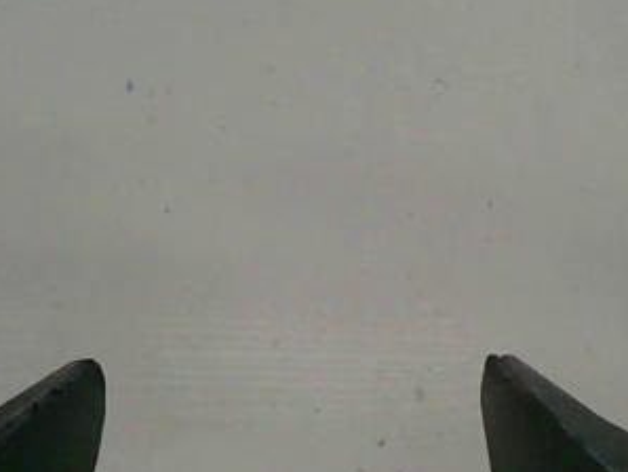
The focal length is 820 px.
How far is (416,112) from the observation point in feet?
1.390

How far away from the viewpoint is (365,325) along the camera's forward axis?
387 millimetres

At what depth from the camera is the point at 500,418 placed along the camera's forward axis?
0.138 metres

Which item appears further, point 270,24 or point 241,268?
point 270,24

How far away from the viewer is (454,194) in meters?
0.416

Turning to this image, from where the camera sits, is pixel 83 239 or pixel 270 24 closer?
pixel 83 239

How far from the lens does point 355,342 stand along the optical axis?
384 mm

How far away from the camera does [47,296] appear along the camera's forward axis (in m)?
0.359

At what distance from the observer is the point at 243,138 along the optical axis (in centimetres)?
39.9

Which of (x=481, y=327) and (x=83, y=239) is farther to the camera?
(x=481, y=327)

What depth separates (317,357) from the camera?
378mm

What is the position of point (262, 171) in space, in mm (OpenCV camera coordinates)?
(-25, -31, 397)

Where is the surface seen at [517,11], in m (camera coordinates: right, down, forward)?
(0.114, -0.125, 0.455)

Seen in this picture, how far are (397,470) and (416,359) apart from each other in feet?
0.171

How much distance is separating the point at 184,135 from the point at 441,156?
0.426 ft

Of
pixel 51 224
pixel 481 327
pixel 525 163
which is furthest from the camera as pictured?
pixel 525 163

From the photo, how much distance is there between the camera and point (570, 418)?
0.112m

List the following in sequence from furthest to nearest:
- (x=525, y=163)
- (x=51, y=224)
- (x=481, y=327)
(x=525, y=163)
(x=481, y=327)
(x=51, y=224)

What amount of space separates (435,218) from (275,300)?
0.092 metres

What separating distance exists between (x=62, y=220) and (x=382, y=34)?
0.189 metres

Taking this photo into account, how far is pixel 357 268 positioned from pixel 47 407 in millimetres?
280

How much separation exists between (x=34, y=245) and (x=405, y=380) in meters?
0.178

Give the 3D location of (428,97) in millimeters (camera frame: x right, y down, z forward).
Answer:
(60, -72, 428)
